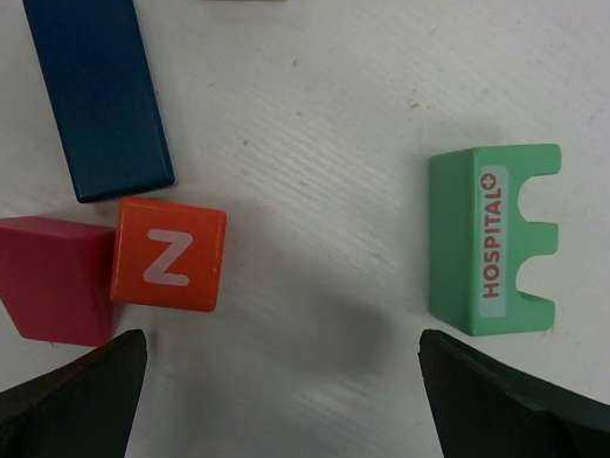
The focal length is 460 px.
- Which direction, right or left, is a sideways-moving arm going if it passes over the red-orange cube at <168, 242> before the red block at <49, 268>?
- Left.
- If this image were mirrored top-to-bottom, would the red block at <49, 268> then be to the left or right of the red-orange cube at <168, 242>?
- Left.
